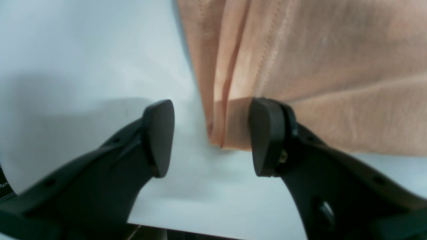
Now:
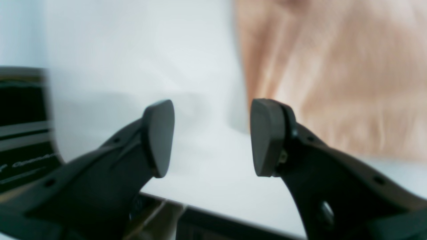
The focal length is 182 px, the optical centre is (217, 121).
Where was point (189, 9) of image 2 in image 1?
out of view
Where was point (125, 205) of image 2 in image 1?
on the gripper
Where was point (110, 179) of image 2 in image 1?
on the gripper
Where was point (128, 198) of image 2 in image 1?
on the gripper
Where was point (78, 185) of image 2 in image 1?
on the gripper
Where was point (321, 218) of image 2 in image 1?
on the gripper
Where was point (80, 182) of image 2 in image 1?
on the gripper
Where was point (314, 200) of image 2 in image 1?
on the gripper
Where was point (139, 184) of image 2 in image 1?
on the gripper
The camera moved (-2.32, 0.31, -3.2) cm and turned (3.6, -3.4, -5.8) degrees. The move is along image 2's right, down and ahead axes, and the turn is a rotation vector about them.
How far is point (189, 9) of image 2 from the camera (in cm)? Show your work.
Same point in image 1: out of view, so can't triangulate
Depth by eye ≈ 17.5 cm
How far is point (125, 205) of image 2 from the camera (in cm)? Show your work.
Same point in image 1: it moves with the camera, so can't triangulate
Depth by eye ≈ 7.6 cm
